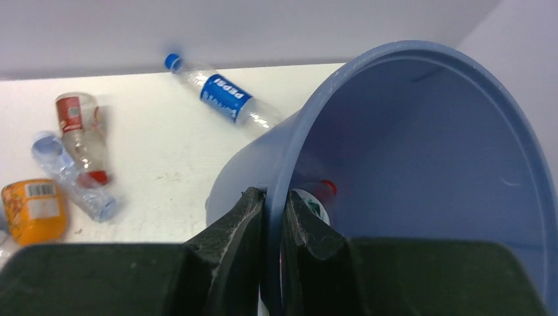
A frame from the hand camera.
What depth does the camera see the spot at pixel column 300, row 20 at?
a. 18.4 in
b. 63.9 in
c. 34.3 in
a. 18.4 in

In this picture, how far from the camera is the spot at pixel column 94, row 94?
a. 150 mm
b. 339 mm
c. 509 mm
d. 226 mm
c. 509 mm

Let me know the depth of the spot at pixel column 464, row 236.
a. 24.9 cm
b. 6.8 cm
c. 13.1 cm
a. 24.9 cm

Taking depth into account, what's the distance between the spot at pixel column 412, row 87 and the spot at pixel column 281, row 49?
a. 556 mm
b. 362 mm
b. 362 mm

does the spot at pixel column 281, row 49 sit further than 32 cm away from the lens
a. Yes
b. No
a. Yes

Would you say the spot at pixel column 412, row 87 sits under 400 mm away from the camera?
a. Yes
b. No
a. Yes

